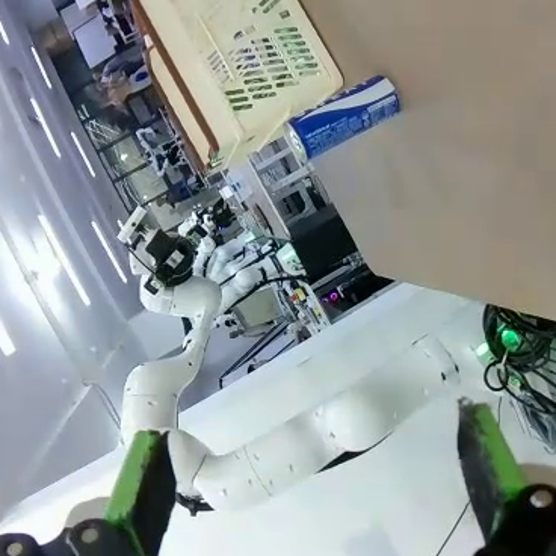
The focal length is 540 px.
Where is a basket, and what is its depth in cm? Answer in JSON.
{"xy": [248, 62], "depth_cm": 68.1}
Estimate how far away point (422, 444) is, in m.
1.736
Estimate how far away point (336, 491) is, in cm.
167.7
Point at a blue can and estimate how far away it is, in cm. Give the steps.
Pixel: (372, 100)
Edges: (333, 97), (353, 135)
Size in the image = √((353 − 333)² + (135 − 97)²) = 43 px
Actual size ≈ 4.8 cm
Depth = focal length × actual size / size in the image = 540 × 4.8 / 43 = 60.3 cm
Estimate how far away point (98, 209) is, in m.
5.553
